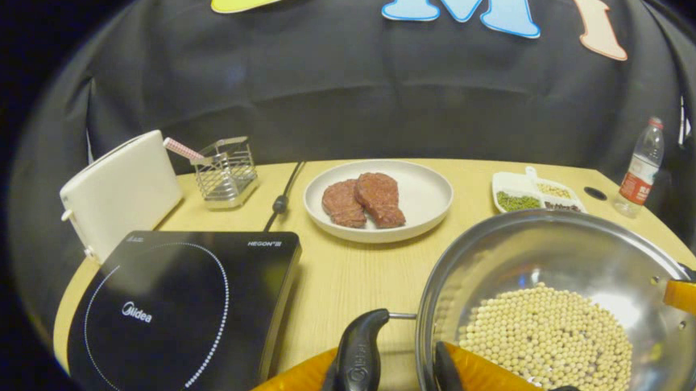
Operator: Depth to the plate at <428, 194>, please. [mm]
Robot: 390 millimeters
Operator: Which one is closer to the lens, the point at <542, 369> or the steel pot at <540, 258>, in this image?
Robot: the point at <542, 369>
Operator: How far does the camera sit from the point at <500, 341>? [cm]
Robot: 14.5 centimeters
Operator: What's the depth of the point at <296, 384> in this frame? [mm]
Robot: 84 millimeters
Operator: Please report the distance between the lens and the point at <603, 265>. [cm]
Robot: 15.6 centimeters
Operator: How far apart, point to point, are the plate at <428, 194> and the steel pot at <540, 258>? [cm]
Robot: 21.8 centimeters
